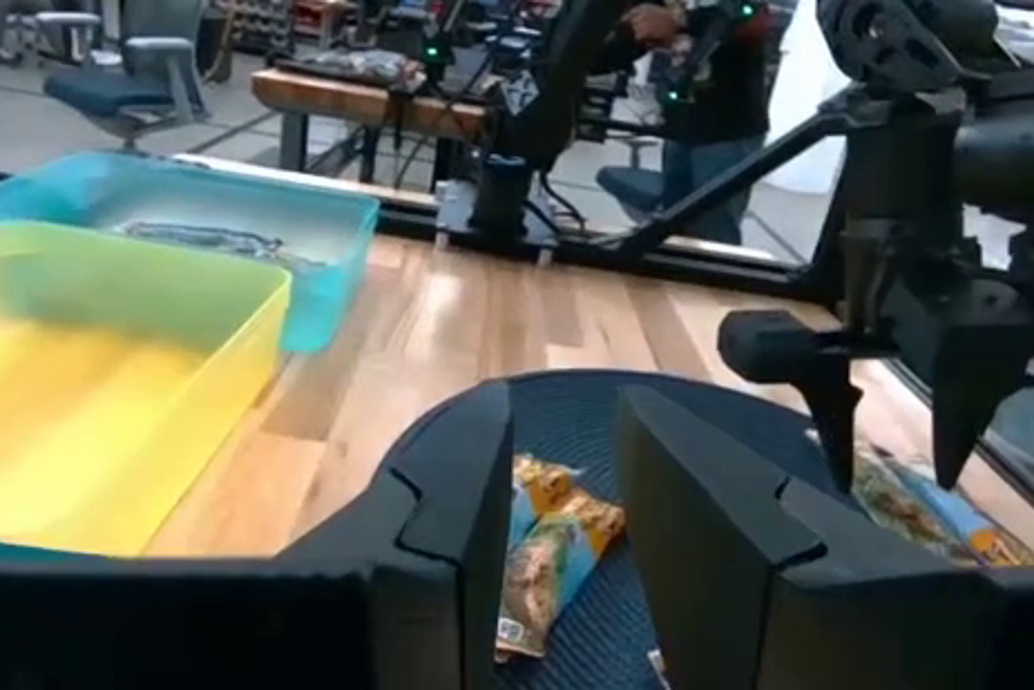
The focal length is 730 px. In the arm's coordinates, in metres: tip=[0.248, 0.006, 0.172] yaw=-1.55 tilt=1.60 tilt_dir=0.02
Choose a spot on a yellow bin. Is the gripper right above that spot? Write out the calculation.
Yellow bin: pixel (32, 369)
Spot straight below the gripper: below the image
Offset right in the image: about -0.278 m
Offset up in the image: about 0.300 m
Image right, in the arm's axes = (cos(yaw), sin(yaw)) = (cos(-1.55), sin(-1.55)) = (0.021, -1.000)
Image up, in the arm's axes = (-sin(yaw), cos(yaw)) = (1.000, 0.021)
Move = offset right * image right + offset up * image up = -0.278 * (0.021, -1.000) + 0.300 * (1.000, 0.021) = (0.294, 0.284) m
Goal = tip + move = (0.248, 0.006) + (0.294, 0.284) = (0.542, 0.290) m
Distance to move = sqrt(0.294^2 + 0.284^2) = 0.409 m
Lined up (within 0.02 m)? 0.409 >= 0.02, so no
